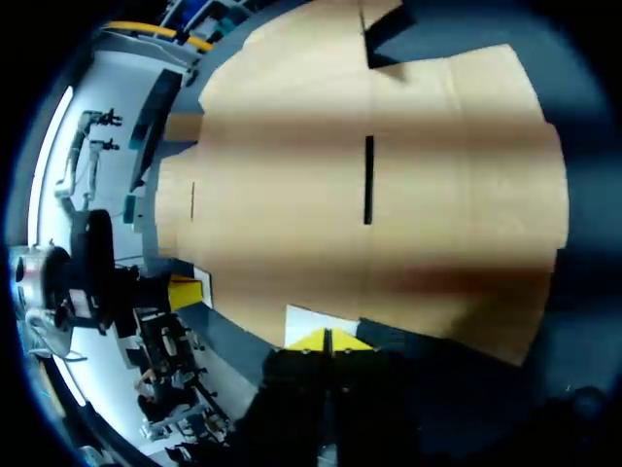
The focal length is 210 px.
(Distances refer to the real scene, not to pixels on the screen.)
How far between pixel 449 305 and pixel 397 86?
0.375 feet

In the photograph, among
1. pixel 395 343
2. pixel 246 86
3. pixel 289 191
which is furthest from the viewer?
pixel 246 86

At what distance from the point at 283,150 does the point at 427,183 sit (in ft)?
0.297

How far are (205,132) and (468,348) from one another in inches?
12.10

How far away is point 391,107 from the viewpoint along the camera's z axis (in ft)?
0.272

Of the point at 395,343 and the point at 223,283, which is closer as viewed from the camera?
the point at 395,343

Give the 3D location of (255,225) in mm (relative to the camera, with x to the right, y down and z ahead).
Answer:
(-47, -17, 132)

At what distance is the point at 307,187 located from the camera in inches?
4.30

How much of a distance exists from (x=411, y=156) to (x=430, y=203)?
0.079 ft

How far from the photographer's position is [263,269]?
0.127 m

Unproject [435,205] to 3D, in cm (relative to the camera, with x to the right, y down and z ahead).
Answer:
(4.7, -1.9, 7.5)

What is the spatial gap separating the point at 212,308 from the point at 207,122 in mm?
223

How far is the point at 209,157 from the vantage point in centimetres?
17.5

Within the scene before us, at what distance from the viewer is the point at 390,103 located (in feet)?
0.272

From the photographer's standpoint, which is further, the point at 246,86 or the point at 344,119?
the point at 246,86

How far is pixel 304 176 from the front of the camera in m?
0.110

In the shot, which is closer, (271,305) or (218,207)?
(271,305)

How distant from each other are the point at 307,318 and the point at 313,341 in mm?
21

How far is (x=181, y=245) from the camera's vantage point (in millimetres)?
208

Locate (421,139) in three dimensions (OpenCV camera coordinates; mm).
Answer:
(45, -51, 77)

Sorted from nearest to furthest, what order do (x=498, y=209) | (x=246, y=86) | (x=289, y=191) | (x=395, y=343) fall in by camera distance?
1. (x=498, y=209)
2. (x=395, y=343)
3. (x=289, y=191)
4. (x=246, y=86)

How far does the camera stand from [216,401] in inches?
72.08

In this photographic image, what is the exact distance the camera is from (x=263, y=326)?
12.9cm
